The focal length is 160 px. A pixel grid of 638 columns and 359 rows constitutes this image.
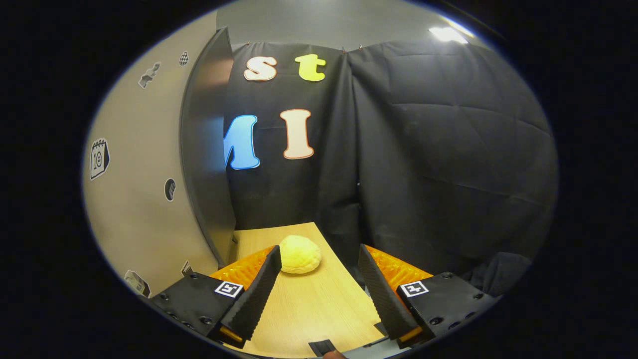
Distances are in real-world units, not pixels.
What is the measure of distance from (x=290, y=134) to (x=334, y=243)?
2.589 feet

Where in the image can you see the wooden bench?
[309, 309]

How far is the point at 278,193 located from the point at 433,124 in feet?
2.799

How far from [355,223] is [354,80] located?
1.022 m

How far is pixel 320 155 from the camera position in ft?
2.849

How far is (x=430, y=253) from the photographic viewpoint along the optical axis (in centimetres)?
59.4

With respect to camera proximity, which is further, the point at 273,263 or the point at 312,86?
the point at 312,86

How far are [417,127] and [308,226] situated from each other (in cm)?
78.7

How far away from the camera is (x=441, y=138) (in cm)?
52.4

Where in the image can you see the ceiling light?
[446, 34]

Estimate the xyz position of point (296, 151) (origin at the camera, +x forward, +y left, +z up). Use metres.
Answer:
(0.807, 0.121, 0.185)

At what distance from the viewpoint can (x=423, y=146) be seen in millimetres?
597

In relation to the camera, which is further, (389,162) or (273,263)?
(389,162)

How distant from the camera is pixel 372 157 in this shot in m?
0.804

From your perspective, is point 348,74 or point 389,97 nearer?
point 389,97

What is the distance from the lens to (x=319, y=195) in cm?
91.4

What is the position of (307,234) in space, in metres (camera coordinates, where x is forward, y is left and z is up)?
(0.730, 0.057, -0.276)

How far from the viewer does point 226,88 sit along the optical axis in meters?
0.458

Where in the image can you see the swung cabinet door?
(144, 199)

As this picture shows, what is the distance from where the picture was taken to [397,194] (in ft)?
2.393
